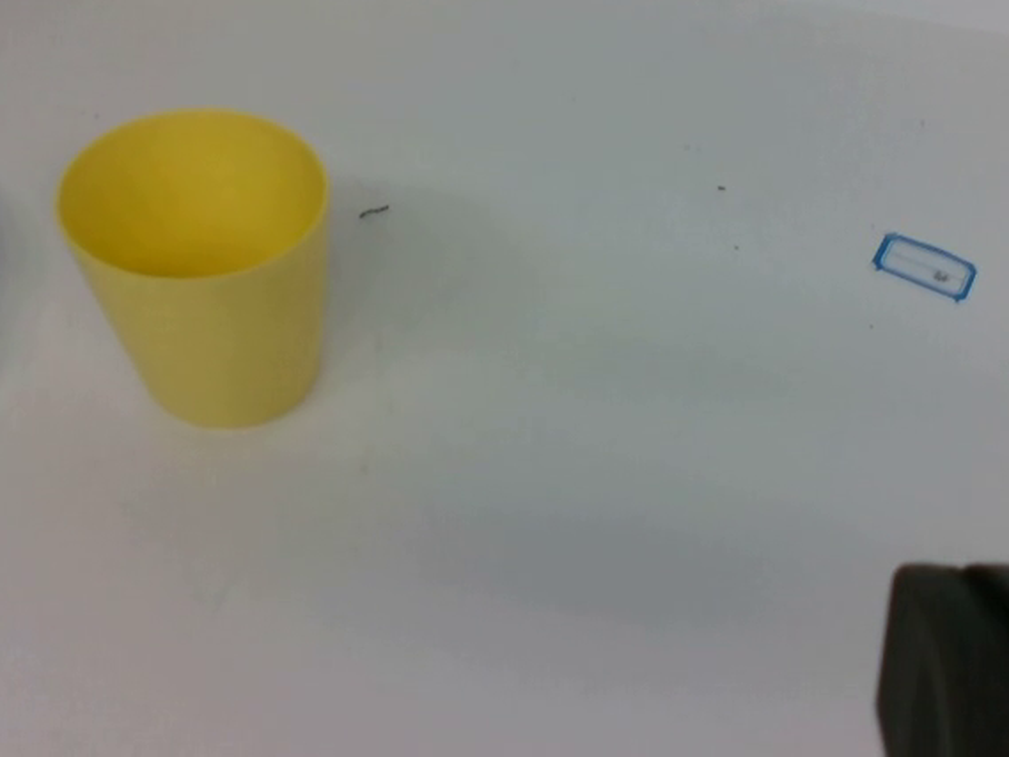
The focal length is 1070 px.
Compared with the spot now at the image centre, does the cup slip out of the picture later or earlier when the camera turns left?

later

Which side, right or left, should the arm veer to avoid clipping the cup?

right

